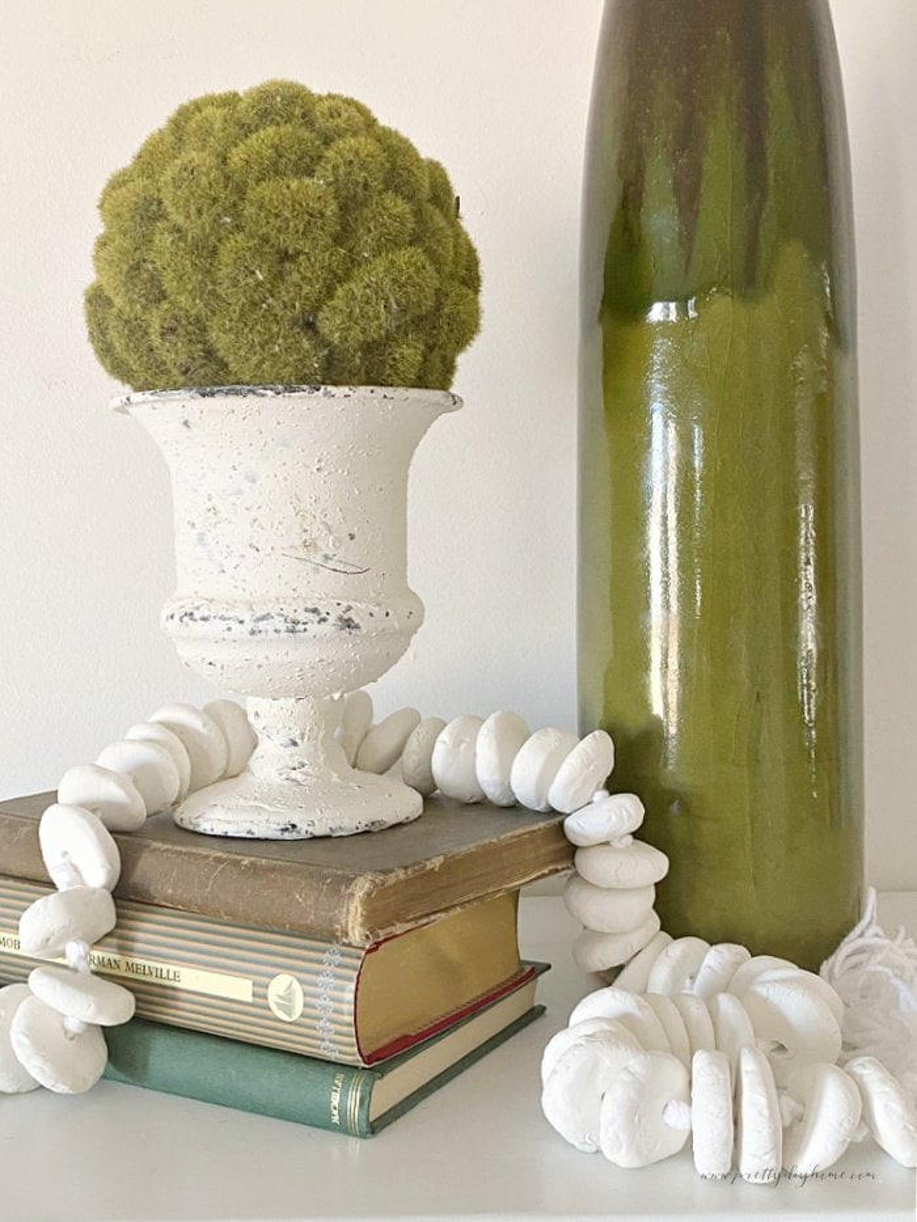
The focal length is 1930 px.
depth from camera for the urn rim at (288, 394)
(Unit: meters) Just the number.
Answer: 0.637
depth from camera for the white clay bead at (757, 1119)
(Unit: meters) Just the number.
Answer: 0.567
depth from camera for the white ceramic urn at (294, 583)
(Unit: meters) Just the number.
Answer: 0.660
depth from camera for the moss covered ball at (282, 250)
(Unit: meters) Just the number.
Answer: 0.626
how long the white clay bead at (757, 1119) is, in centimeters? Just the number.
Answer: 4.0
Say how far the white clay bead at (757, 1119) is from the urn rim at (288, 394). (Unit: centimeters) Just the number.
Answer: 27.2
